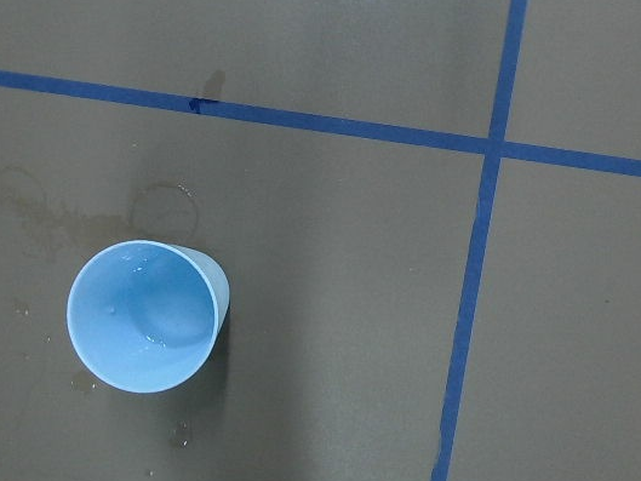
Estimate how far pixel (188,149) lies from pixel (16,193) in the physical scene. In cm, please. -> 11.8 cm
What's the camera's distance to pixel (542,192) (cm)? -> 35.3 cm
Need depth of pixel (185,113) from the camera. In cm, please. -> 35.6 cm
What distance is there between pixel (389,379) and pixel (566,469) (cm)? -> 12.6 cm
What's the range from the camera to pixel (41,330) (cm)? -> 36.7 cm
What is the depth value of pixel (566,469) (cm)? -> 36.2 cm
